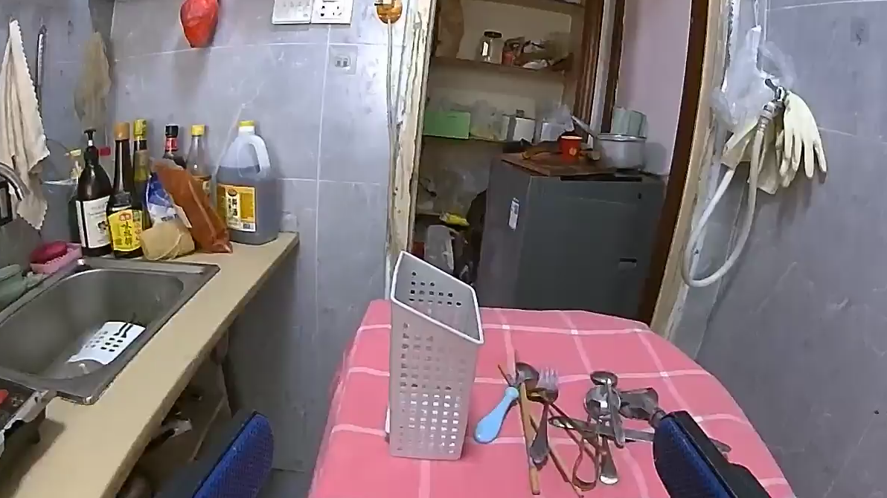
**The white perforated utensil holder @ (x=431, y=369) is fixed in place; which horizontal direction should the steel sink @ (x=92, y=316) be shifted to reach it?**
right

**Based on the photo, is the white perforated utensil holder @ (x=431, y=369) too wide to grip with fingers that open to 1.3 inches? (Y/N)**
Y

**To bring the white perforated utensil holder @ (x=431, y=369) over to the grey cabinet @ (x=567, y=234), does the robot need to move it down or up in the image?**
up

